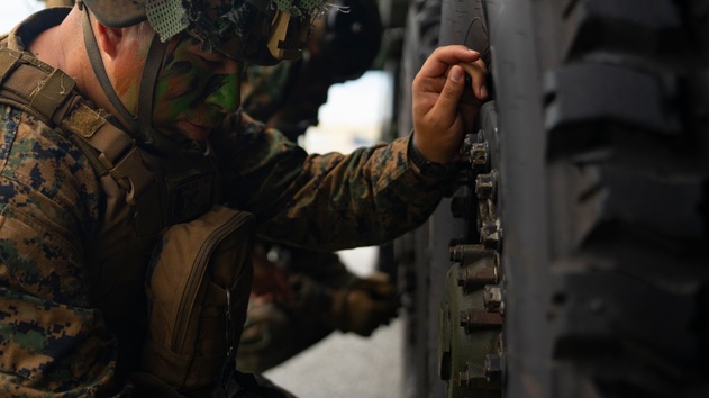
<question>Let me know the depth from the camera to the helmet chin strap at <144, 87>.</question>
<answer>Close to 1.66 m.</answer>
